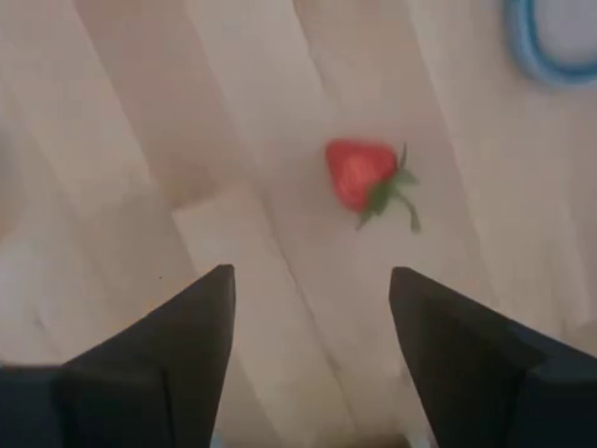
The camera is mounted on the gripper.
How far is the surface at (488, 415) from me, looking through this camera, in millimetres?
That's 71 mm.
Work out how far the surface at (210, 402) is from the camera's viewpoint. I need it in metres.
Depth: 0.082 m.
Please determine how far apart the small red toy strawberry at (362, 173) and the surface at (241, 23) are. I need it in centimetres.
It's about 8.9 cm.
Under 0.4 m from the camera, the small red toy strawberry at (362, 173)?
yes
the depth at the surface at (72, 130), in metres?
I'd estimate 0.194 m.
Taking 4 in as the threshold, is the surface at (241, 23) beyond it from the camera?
yes
